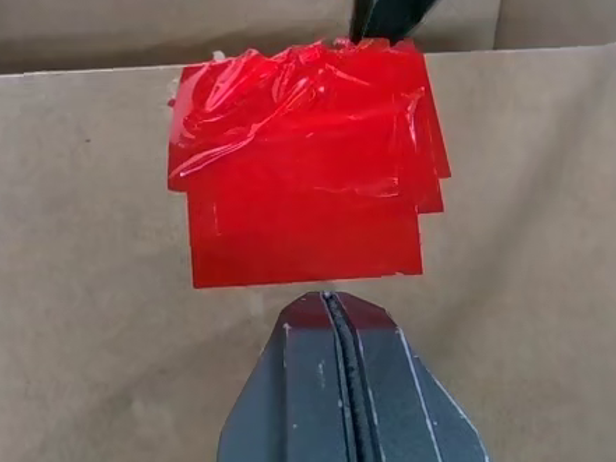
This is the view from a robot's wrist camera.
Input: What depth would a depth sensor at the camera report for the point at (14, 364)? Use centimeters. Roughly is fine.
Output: about 10cm
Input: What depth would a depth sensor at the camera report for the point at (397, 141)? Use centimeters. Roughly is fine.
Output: about 12cm
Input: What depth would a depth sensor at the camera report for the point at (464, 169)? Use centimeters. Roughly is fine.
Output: about 12cm
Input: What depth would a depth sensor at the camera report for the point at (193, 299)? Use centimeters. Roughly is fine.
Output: about 10cm
